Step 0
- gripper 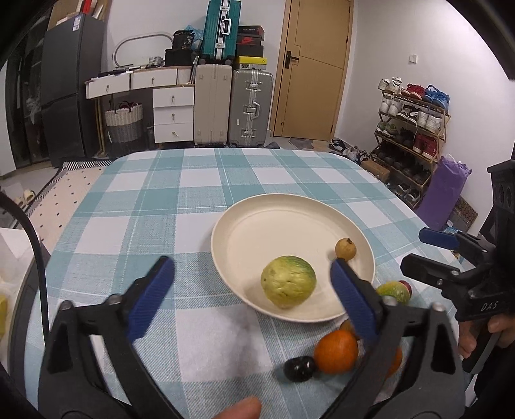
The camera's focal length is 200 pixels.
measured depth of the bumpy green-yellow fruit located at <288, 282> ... 17 centimetres
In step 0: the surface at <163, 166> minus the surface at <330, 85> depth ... -173 centimetres
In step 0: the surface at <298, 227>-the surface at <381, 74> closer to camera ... The surface at <298, 227>
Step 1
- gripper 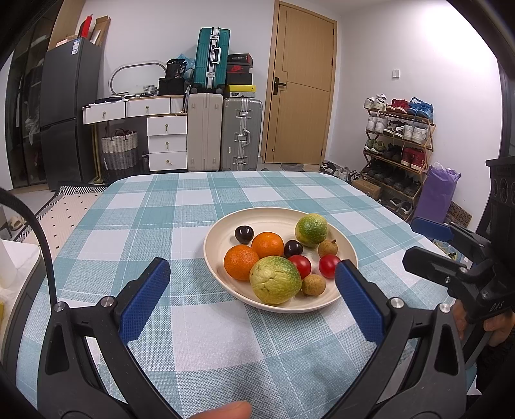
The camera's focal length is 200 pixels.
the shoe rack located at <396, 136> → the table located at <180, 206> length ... 190 centimetres
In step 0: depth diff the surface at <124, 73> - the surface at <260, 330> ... 100 centimetres
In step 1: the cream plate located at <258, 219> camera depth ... 36 centimetres
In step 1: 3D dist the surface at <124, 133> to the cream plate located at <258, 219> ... 174 centimetres
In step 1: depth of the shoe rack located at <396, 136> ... 140 centimetres
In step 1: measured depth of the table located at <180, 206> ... 41 centimetres
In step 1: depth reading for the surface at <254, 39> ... 176 centimetres
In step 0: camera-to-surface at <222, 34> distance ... 129 centimetres
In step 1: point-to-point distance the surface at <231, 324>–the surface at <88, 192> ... 205 centimetres
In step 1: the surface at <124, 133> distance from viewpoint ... 145 centimetres
